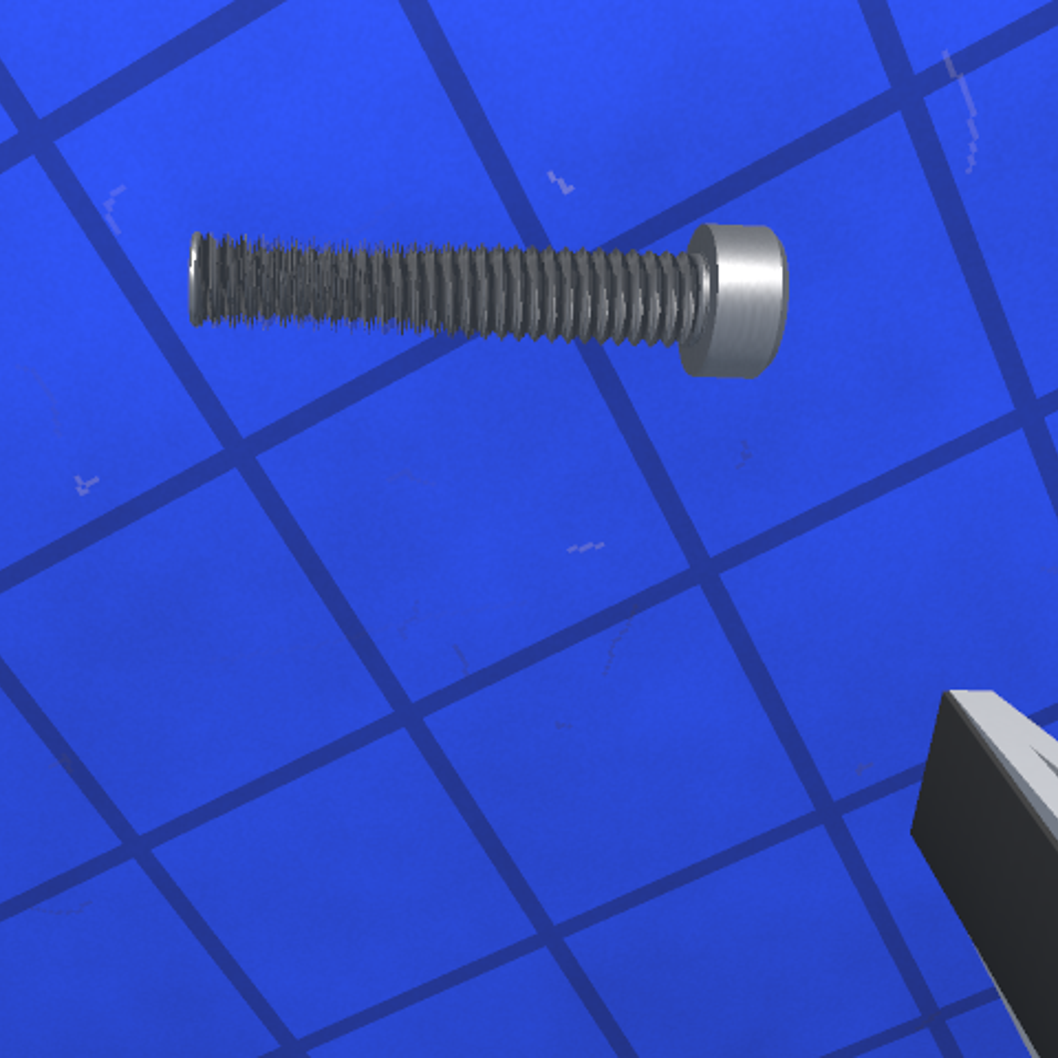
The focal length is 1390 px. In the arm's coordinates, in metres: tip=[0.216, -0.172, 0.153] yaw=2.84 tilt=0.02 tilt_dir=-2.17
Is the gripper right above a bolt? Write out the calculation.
Bolt: pixel (519, 292)
Going straight down, the gripper lands at: (410, 506)
Gap right in the image ≈ 0.010 m
Gap up in the image ≈ 0.035 m
Image right, in the arm's axes = (cos(yaw), sin(yaw)) = (cos(2.84), sin(2.84)) = (-0.955, 0.297)
Image up, in the arm's axes = (-sin(yaw), cos(yaw)) = (-0.297, -0.955)
Move = gap right × image right + gap up × image up = 0.010 × (-0.955, 0.297) + 0.035 × (-0.297, -0.955) = (-0.020, -0.030) m
New position = tip + move = (0.216, -0.172) + (-0.020, -0.030) = (0.196, -0.202) m
Length of the move = √((-0.020)² + (-0.030)²) = 0.036 m
Lined up (within 0.02 m)? 0.036 ≥ 0.02, so no
